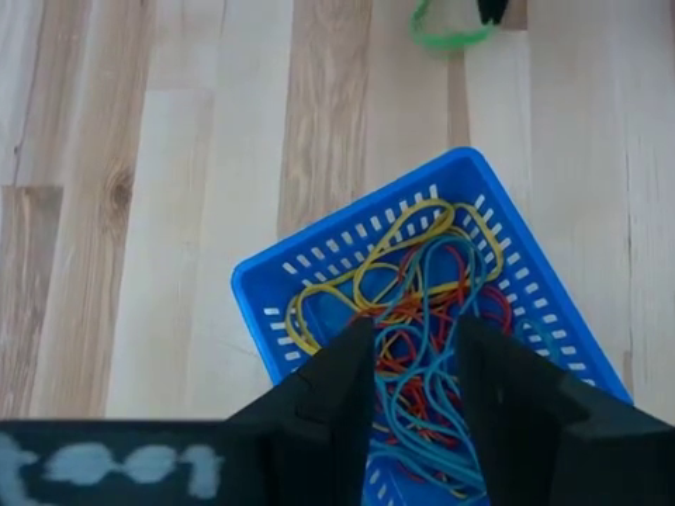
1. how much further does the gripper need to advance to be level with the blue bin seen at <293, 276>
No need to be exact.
4 inches
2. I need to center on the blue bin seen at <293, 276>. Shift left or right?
left
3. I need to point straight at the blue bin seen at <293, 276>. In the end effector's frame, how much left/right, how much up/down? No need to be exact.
left: 2 inches, then down: 1 inch
